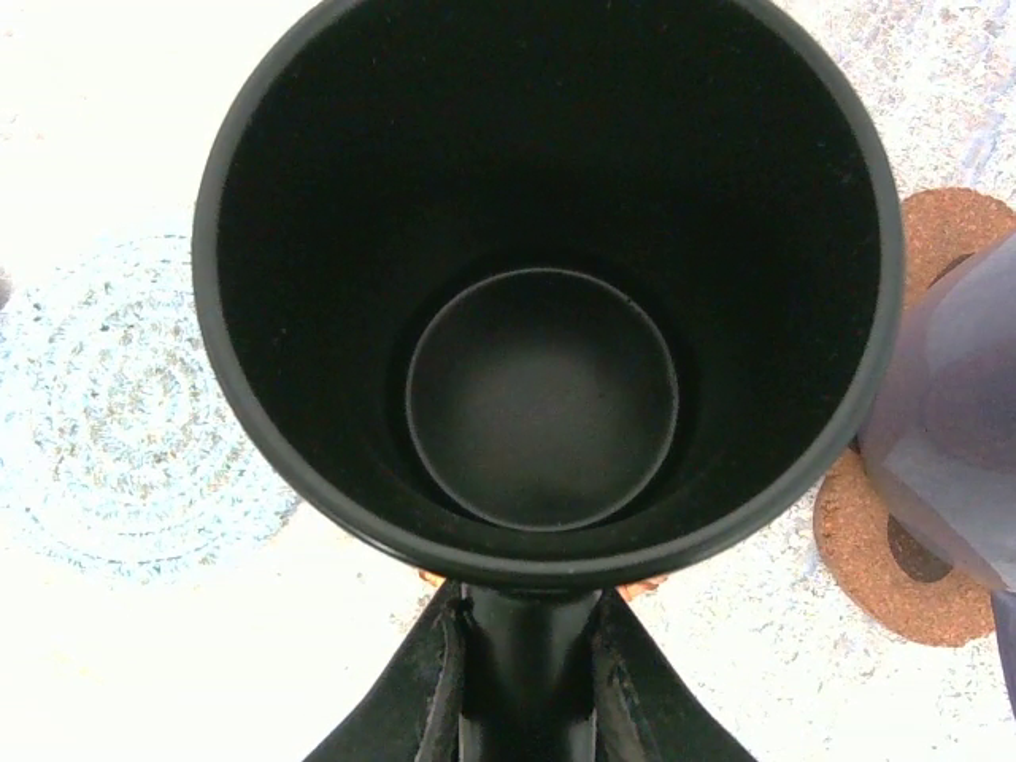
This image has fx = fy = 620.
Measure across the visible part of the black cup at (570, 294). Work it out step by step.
Physical size ~ 7.8 cm
Edges: (197, 294), (899, 294)
Size in the image = 899 - 197 = 702 px
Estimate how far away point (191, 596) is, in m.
0.17
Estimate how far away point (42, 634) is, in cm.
17.0
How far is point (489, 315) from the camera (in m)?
0.13
